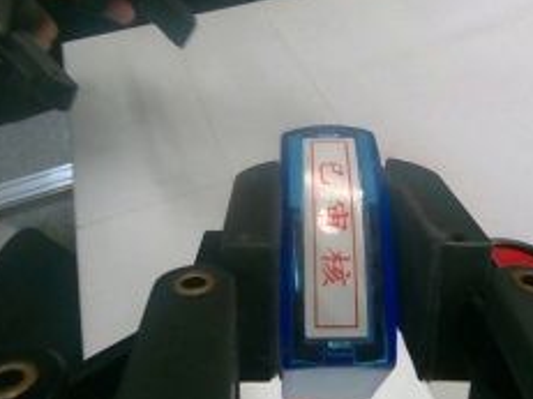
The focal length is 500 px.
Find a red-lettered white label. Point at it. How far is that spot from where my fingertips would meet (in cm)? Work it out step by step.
Where the fingertips would meet: at (327, 203), depth ≈ 11.2 cm
Red-lettered white label: at (333, 192), depth ≈ 9.2 cm
Ahead = object depth − fingertip depth = 9.2 − 11.2 = -2.0 cm
Right of the fingertips ≈ 0.0 cm
Down from the fingertips ≈ -0.3 cm
Straight-line distance = √(ahead² + right² + down²) = √((-2.0)² + 0.0² + (-0.3)²) = 2.0 cm
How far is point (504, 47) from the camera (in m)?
0.44
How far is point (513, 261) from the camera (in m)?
0.27
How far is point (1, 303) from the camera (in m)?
0.33
